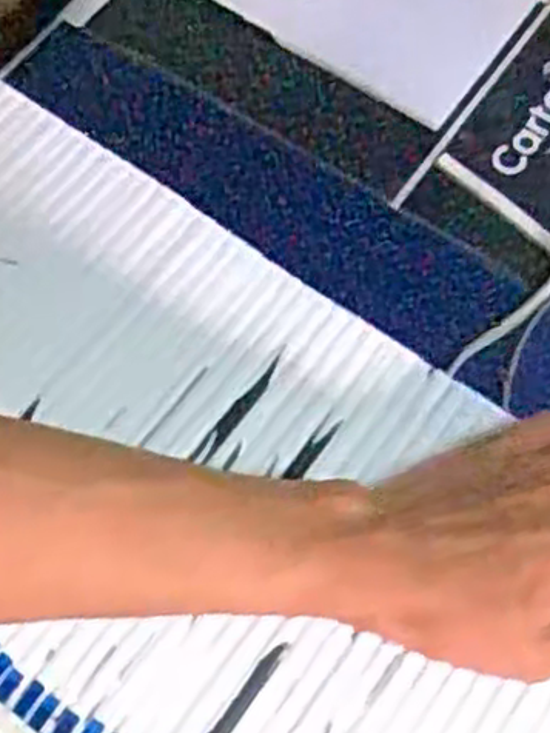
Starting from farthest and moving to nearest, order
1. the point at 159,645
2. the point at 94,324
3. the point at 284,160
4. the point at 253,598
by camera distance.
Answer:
1. the point at 284,160
2. the point at 94,324
3. the point at 159,645
4. the point at 253,598

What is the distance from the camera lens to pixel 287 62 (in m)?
0.759

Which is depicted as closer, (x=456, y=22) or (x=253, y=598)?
(x=253, y=598)

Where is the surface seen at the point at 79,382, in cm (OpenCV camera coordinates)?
(-8.9, 0.7, 49.5)

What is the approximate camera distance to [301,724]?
425 millimetres

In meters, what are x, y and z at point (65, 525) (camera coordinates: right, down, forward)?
(-0.070, 0.053, 0.364)

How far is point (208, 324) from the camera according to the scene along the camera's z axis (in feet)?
1.643

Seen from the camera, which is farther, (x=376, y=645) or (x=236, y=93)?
(x=236, y=93)

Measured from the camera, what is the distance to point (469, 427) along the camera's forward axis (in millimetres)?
476

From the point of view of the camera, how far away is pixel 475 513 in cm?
41.2

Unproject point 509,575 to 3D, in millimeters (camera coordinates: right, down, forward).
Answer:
(88, 77, 401)

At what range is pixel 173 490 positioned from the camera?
38.2cm

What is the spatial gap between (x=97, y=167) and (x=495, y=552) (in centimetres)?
27.8

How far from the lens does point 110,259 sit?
518mm

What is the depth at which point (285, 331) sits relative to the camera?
496 mm

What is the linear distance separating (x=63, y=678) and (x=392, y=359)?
194mm

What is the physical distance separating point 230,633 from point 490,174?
0.421 m

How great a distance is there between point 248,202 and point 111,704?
15.90 inches

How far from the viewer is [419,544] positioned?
0.401 meters

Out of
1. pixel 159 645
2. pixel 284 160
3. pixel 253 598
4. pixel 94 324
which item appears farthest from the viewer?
pixel 284 160

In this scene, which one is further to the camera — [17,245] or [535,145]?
[535,145]

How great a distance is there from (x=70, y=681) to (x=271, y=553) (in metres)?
0.108

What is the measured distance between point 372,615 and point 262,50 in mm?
484
